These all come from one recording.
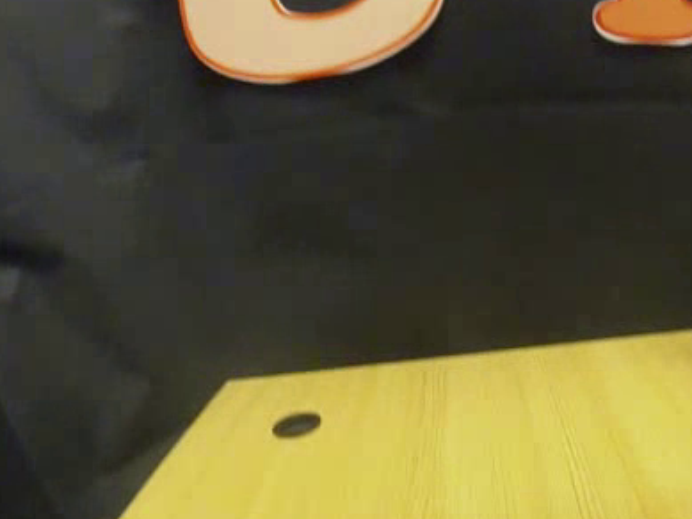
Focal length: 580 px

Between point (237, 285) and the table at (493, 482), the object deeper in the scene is point (237, 285).
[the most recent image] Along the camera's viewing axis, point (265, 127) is 57.1 centimetres out.
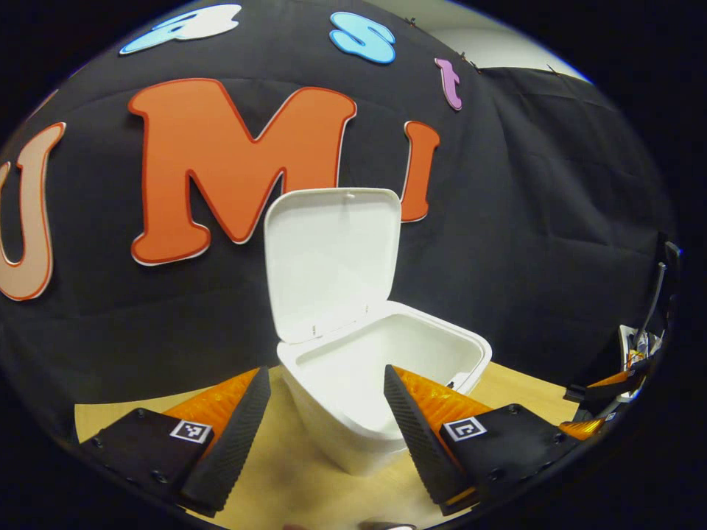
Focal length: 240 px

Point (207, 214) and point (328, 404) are 33.2 centimetres apart.
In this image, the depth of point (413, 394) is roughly 10.5 centimetres.
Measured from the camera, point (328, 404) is 18.5 centimetres away.
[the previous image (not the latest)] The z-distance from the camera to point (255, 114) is 56.9 centimetres.
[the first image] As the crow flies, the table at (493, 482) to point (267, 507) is 18.1 centimetres.
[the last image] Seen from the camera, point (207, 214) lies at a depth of 29.9 centimetres.
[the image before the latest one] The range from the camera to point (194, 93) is 58.3 centimetres.
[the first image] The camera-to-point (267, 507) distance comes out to 40.7 centimetres.
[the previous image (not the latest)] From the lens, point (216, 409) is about 62.3 centimetres away.
